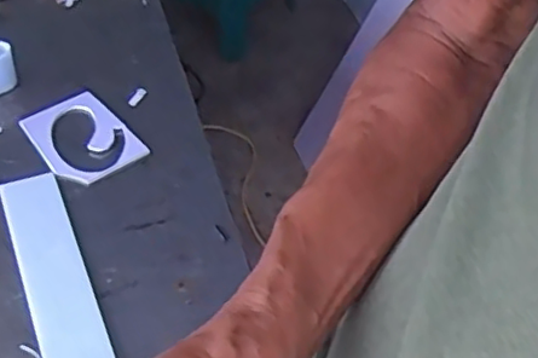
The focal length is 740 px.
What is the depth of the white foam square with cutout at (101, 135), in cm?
70.3
